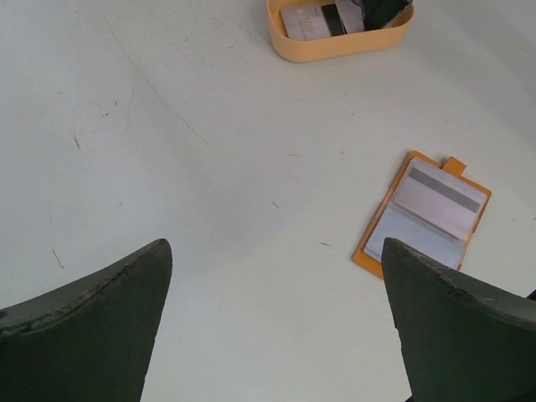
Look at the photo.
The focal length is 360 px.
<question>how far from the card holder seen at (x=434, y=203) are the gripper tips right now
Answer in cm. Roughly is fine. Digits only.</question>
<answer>31</answer>
